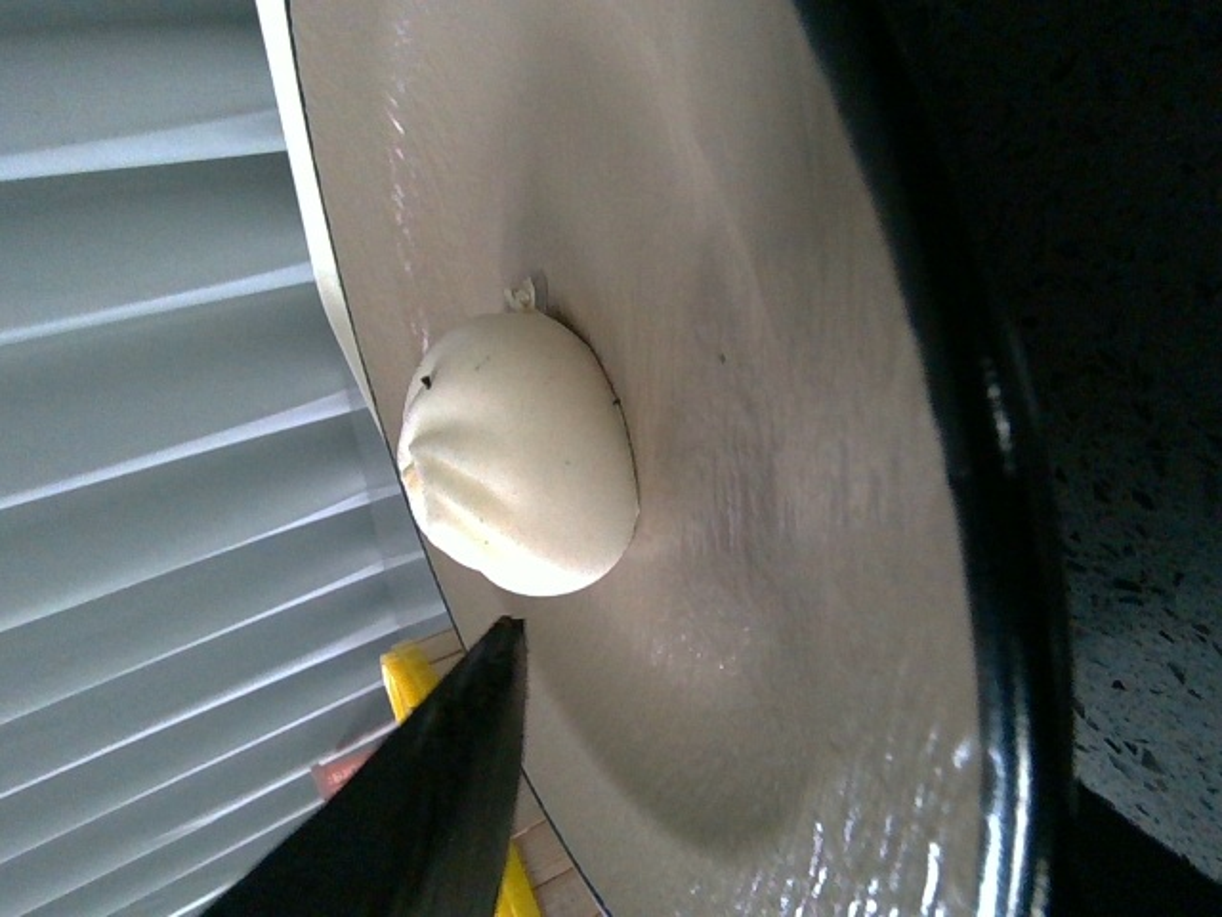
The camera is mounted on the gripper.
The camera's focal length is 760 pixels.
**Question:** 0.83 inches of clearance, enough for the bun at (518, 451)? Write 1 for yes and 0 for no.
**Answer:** 0

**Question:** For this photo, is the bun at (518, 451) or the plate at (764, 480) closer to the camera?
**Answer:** the plate

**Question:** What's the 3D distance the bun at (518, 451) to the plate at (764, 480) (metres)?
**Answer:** about 0.045 metres

